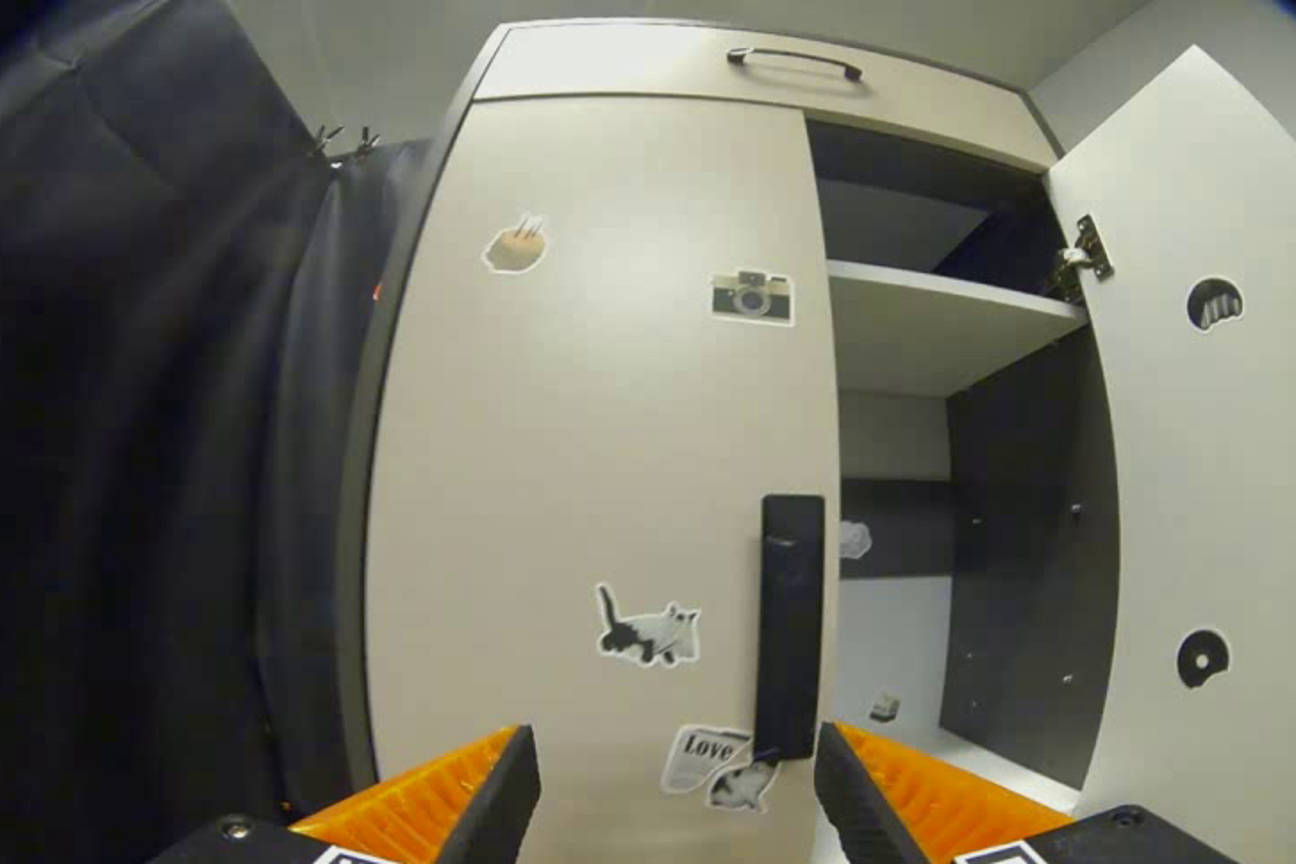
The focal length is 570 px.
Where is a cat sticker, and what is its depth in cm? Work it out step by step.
Location: (648, 627)
Endpoints: (600, 620), (700, 645)
Size in the image = sqrt((700 - 600)^2 + (645 - 620)^2) = 103 px
Actual size ≈ 5.1 cm
Depth = focal length * actual size / size in the image = 570 * 5.1 / 103 = 28.2 cm
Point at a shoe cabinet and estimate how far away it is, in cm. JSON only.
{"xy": [602, 61], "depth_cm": 33.3}
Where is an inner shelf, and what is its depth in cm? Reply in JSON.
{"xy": [941, 320], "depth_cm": 39.4}
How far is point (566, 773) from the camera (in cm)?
25.8
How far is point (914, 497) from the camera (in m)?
0.612
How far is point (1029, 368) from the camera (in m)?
0.439
